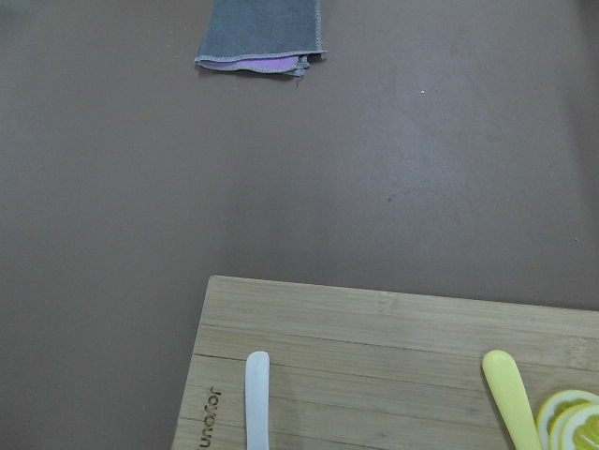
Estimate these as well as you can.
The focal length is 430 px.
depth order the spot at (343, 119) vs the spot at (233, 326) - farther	the spot at (343, 119)
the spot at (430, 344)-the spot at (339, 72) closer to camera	the spot at (430, 344)
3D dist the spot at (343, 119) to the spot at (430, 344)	9 inches
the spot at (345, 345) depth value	13 inches
